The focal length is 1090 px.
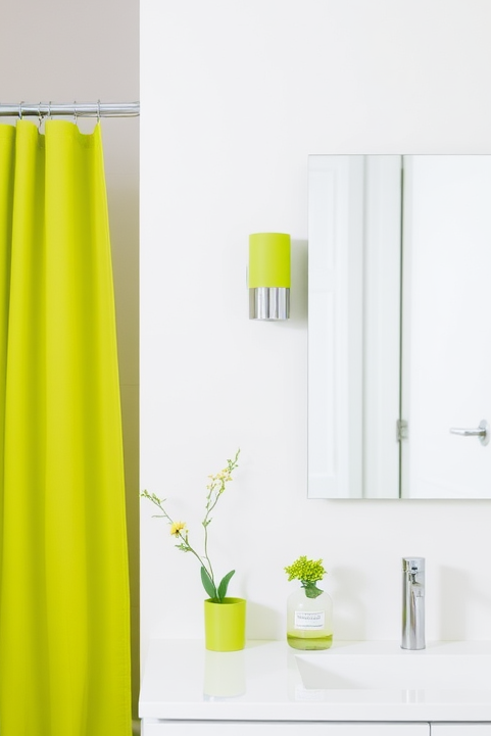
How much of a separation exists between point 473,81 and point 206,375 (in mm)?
814

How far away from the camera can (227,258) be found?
2288mm

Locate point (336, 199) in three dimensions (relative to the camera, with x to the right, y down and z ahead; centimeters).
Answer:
(18, -34, 226)

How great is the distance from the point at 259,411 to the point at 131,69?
127 cm

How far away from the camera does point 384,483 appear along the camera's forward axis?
2229 millimetres

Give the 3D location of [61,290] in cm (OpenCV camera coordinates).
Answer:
(-43, -18, 255)

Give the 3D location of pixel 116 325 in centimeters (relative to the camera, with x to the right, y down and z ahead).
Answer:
(-35, -11, 296)

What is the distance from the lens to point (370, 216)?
7.39 feet

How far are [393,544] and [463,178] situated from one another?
762 mm

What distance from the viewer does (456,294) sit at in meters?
2.24

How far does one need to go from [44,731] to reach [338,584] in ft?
2.79

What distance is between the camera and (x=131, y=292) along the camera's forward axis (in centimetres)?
306

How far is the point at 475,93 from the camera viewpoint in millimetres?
2299

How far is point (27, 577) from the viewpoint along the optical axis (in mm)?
2531

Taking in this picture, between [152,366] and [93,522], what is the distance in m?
0.50

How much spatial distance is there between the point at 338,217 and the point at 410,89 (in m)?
0.31

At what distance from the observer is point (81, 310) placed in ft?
8.52

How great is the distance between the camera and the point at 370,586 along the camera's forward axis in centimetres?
226
